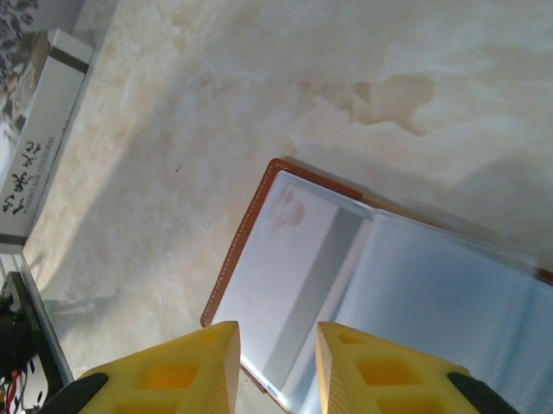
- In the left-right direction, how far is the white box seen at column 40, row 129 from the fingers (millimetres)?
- My estimate is 275 millimetres to the left.
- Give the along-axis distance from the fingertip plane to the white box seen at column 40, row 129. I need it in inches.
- It's 12.8 inches.
